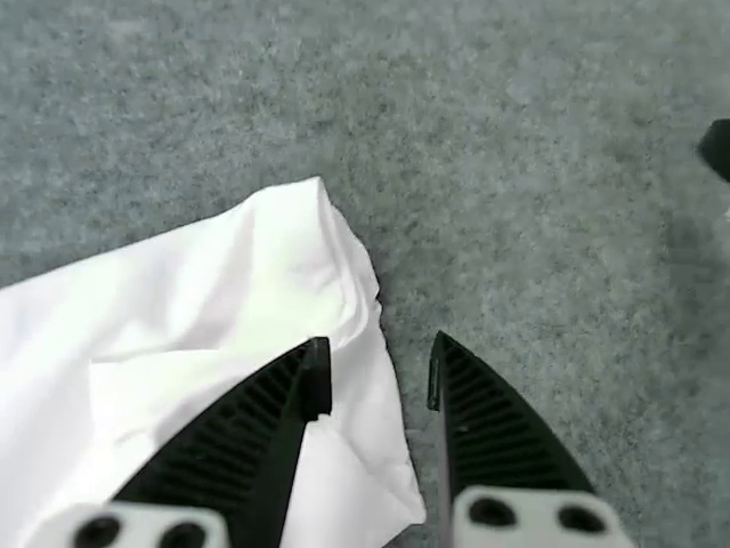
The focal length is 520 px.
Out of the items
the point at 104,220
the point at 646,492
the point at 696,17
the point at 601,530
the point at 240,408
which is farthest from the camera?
the point at 696,17

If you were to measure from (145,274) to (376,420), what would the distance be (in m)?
0.103

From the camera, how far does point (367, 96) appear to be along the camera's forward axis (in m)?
0.243

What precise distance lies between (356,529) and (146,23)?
220mm

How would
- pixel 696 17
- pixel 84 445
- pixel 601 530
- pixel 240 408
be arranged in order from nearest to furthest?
pixel 601 530
pixel 240 408
pixel 84 445
pixel 696 17

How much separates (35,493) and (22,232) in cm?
8.9

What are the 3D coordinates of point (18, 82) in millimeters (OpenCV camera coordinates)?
(-129, -72, 202)

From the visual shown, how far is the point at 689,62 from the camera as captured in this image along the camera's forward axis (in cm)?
31.3

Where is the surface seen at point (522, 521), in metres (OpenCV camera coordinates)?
(0.024, 0.035, 0.073)

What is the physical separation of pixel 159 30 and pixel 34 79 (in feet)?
0.177

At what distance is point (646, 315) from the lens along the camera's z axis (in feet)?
0.816

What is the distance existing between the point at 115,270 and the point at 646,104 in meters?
0.285

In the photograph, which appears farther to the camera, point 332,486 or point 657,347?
point 657,347

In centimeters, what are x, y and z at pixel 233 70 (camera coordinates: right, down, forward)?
(-5.1, -8.6, 22.8)

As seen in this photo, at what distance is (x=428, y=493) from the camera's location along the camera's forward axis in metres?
0.199

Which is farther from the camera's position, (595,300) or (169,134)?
(595,300)

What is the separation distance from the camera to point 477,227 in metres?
0.238

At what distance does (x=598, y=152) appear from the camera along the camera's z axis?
271 millimetres

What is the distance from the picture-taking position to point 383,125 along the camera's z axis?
24.1 cm

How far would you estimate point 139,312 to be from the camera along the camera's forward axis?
0.622ft

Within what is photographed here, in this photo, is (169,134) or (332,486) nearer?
(332,486)

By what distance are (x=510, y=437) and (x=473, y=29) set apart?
0.239 metres

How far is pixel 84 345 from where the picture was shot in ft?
0.597
